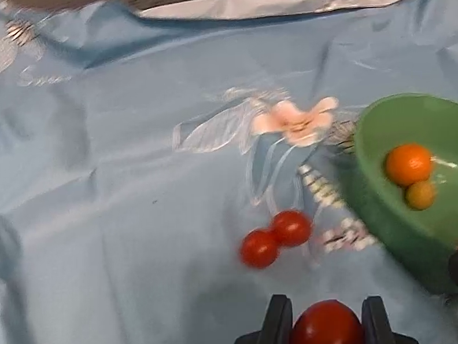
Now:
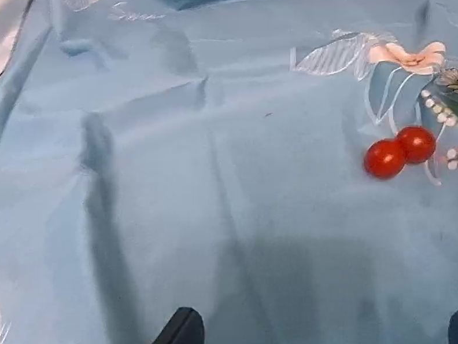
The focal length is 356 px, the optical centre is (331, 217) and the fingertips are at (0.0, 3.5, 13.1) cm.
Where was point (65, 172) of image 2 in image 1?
out of view
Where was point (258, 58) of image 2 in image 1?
[145, 140]
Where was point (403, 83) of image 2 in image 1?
[283, 158]
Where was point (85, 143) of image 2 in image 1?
out of view
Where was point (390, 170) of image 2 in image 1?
[265, 260]
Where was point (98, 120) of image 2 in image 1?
[3, 222]
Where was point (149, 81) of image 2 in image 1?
[45, 177]
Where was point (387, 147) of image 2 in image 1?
[262, 237]
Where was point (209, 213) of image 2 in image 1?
[105, 313]
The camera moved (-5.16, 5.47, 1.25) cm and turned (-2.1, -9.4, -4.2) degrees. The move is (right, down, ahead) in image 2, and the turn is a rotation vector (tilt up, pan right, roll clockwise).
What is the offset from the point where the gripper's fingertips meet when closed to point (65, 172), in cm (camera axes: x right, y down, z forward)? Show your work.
Same point in image 1: out of view, so can't triangulate
Depth ≈ 19.7 cm
Right of the camera ≈ -18.7 cm
Down from the camera ≈ -3.2 cm
From the fingertips = (right, down, depth) − fingertips = (-18.7, -3.2, 19.7) − (0.0, 3.5, 13.1) = (-18.7, -6.7, 6.6) cm
Between the fingers? no
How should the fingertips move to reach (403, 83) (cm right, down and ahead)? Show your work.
Same point in image 1: (283, 158)
Lens distortion: too large to triangulate
Depth ≈ 29.5 cm
Right of the camera ≈ 6.4 cm
Down from the camera ≈ -11.9 cm
From the fingertips = (right, down, depth) − fingertips = (6.4, -11.9, 29.5) − (0.0, 3.5, 13.1) = (6.4, -15.4, 16.4) cm
Between the fingers? no
